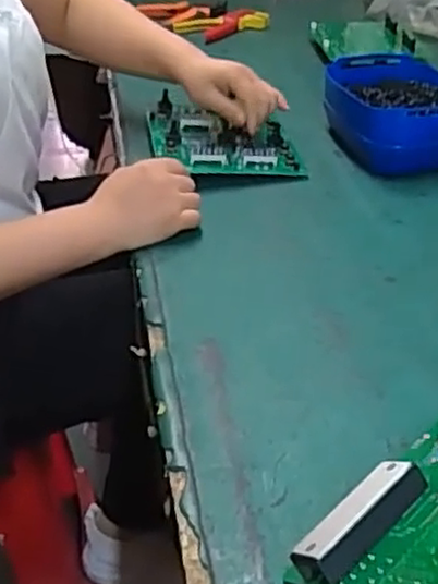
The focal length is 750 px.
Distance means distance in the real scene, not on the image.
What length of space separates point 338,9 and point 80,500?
103.9cm

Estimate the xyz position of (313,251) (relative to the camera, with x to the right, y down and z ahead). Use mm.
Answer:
(93, -40, 723)

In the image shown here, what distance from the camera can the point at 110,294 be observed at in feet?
2.674

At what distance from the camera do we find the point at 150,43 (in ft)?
2.899

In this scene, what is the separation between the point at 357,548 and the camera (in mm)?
389

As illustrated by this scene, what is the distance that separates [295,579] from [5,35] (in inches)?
22.26

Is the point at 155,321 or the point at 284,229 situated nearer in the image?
the point at 155,321

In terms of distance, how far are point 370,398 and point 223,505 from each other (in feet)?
0.469

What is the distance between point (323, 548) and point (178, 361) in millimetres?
234

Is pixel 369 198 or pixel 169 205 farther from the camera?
pixel 369 198

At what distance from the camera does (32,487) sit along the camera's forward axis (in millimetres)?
907

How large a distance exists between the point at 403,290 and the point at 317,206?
0.556ft

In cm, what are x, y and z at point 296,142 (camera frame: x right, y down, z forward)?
(9.7, -18.4, 90.7)

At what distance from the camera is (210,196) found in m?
0.804

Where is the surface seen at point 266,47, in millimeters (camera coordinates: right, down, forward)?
(87, -437, 1324)

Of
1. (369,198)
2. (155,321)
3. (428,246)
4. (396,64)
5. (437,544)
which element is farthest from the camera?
(396,64)

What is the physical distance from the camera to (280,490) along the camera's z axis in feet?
1.578

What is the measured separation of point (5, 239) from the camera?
0.677 m

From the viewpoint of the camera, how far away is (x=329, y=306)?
0.646 metres

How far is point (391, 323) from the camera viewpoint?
62.6 centimetres

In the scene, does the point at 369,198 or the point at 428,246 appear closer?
the point at 428,246

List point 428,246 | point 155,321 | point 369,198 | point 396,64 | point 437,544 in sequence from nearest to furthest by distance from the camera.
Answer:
point 437,544, point 155,321, point 428,246, point 369,198, point 396,64

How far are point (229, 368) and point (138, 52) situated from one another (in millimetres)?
485
